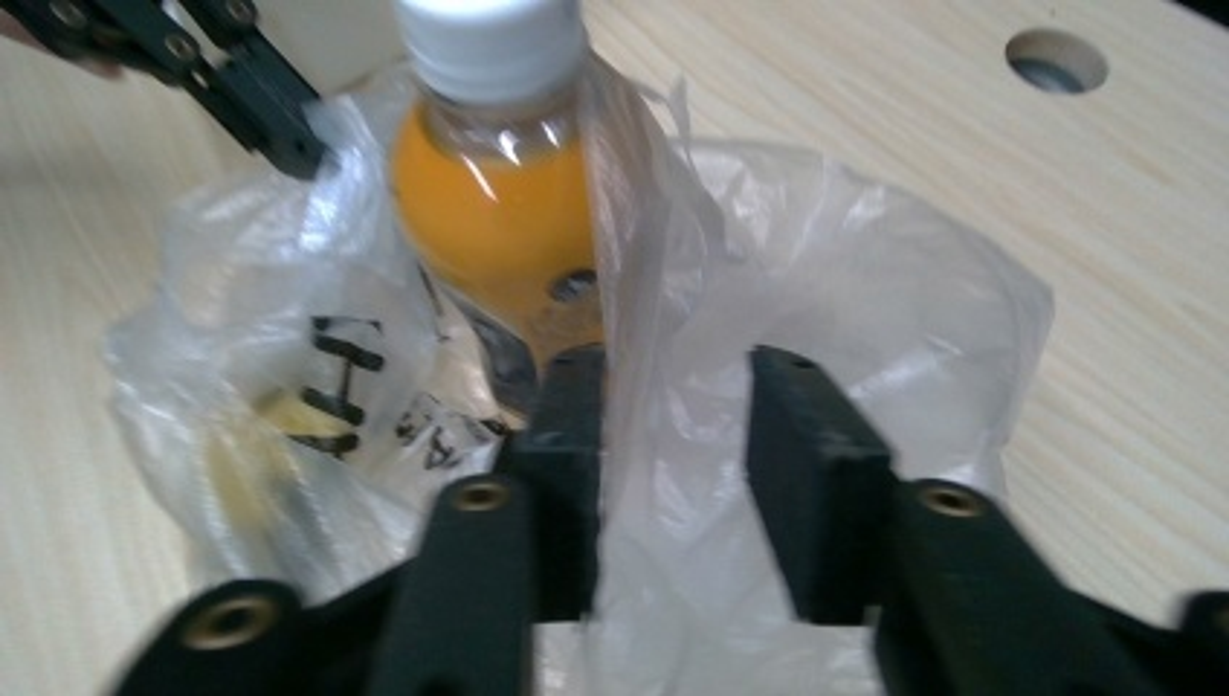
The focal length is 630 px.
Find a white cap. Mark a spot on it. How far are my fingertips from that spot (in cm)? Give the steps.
Where the fingertips would meet: pixel (663, 384), depth ≈ 11.2 cm
White cap: pixel (497, 50), depth ≈ 9.9 cm
Forward = object depth - fingertip depth = 9.9 - 11.2 = -1.3 cm
Right of the fingertips ≈ -2.7 cm
Down from the fingertips ≈ -5.4 cm
Straight-line distance = √(forward² + right² + down²) = √((-1.3)² + (-2.7)² + (-5.4)²) = 6.2 cm
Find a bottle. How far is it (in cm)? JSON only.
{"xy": [488, 158], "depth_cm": 11.7}
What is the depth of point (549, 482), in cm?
7.3
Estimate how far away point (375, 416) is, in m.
0.22
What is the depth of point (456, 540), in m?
0.06
